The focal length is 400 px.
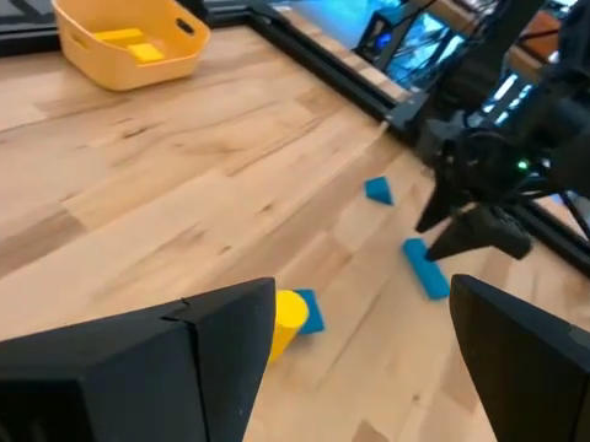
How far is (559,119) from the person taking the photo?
0.976 ft

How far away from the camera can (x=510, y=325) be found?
7.3cm

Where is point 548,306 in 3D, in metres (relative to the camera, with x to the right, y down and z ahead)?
(0.341, 0.115, 0.505)

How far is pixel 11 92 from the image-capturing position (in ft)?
1.315

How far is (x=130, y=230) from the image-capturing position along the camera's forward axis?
1.148 feet

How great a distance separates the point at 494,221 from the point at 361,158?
0.271 m

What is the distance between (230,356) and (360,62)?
32.58 inches

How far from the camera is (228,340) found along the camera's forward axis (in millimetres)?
74

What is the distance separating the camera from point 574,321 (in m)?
0.508

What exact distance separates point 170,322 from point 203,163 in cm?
39.2

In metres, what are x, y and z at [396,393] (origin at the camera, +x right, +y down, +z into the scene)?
(0.088, 0.150, 0.337)

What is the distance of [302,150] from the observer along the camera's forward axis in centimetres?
52.5

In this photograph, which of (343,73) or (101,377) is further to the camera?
(343,73)

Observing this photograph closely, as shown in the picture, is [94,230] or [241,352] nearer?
[241,352]

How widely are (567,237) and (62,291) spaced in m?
0.699

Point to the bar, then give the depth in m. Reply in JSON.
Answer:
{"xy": [425, 267], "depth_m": 0.452}

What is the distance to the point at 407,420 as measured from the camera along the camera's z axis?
1.064 ft

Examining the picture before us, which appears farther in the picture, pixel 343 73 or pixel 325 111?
pixel 343 73
